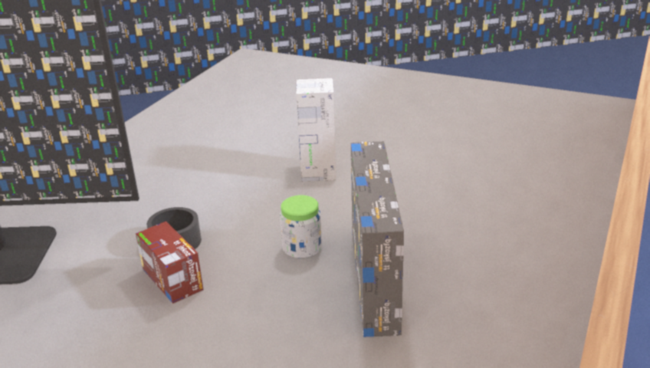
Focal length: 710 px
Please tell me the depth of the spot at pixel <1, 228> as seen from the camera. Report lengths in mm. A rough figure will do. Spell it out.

One thousand three hundred sixty-five millimetres.

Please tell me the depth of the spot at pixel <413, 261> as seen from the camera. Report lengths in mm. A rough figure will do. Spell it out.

One thousand two hundred forty-five millimetres.

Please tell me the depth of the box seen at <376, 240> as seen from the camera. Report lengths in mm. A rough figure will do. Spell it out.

Nine hundred ninety-five millimetres.

